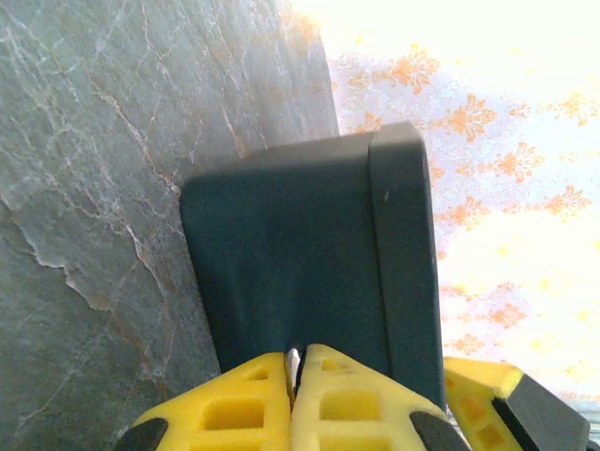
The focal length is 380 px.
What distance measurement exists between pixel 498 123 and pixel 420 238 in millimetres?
462

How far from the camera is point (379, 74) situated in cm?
46.4

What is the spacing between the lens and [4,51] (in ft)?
0.226

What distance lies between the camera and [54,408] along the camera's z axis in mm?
71

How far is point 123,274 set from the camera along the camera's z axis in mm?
93

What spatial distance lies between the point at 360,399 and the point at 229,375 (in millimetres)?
26

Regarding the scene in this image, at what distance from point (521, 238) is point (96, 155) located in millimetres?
604

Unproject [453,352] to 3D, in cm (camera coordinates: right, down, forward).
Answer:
(28.8, 23.9, 71.6)

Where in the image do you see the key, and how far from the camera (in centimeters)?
(299, 364), 8.2 centimeters

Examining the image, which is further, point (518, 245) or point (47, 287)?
point (518, 245)

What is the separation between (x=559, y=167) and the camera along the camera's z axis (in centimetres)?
49.6

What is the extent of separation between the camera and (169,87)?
0.393 ft

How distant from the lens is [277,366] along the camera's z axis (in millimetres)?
81

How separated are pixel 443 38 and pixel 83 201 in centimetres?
45.8

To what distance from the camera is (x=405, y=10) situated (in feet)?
1.388

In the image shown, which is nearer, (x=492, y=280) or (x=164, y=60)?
(x=164, y=60)

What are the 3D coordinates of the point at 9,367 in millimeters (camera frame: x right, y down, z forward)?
(-50, 24, 64)
